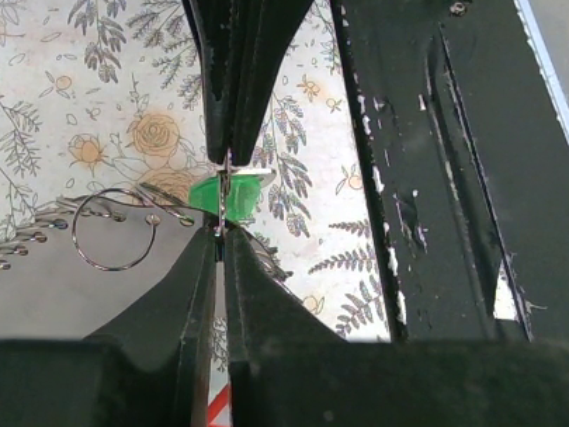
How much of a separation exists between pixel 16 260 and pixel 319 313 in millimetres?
158

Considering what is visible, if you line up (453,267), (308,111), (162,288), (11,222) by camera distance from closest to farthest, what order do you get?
(162,288) → (11,222) → (453,267) → (308,111)

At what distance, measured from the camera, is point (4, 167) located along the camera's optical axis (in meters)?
0.279

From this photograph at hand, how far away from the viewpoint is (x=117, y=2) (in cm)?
32.6

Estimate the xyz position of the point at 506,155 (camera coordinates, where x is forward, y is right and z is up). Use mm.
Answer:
(322, 126, 34)

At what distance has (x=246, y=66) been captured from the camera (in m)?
0.124

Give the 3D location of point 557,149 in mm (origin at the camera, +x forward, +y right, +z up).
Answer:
(327, 156, 37)

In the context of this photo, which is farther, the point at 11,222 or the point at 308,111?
the point at 308,111

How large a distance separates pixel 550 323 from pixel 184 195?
197mm

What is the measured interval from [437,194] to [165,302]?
0.241m

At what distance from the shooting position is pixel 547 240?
0.306m

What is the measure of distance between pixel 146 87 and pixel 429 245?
18.0 centimetres

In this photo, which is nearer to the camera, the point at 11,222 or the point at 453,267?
the point at 11,222

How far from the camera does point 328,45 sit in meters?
0.336

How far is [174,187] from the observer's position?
0.290m

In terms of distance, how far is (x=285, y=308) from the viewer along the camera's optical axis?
0.093 m

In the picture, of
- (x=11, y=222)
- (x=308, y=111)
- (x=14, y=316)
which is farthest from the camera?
(x=308, y=111)

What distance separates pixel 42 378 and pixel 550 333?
0.299 metres

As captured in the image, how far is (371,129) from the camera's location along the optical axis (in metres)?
0.319

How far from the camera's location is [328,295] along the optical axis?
282 millimetres

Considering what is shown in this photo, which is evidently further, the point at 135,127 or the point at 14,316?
the point at 135,127

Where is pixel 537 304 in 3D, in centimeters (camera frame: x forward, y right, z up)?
(29.3, 12.7, -4.5)

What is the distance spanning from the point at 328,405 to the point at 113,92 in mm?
300
